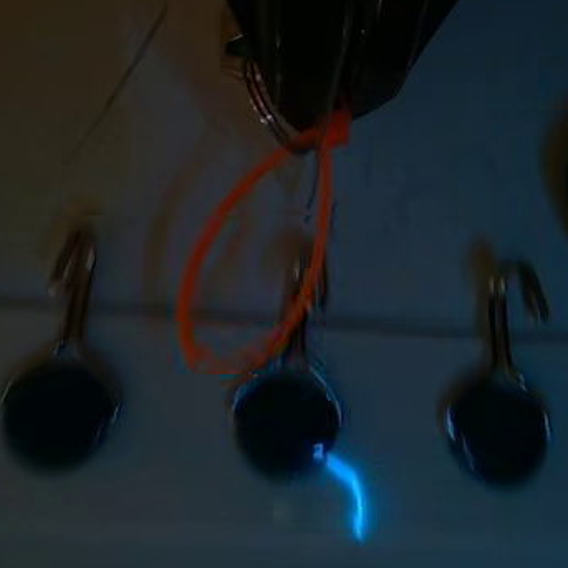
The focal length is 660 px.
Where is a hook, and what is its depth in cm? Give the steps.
Location: (72, 270)
Edges: (58, 350), (80, 226)
Size in the image = sqrt((80 - 58)^2 + (350 - 226)^2) = 126 px
Physical size: about 2.4 cm
Distance from the camera = focal length * physical size / size in the image = 660 * 2.4 / 126 = 12.6 cm
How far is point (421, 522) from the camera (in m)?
0.125
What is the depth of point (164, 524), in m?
0.120
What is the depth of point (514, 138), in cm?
14.4
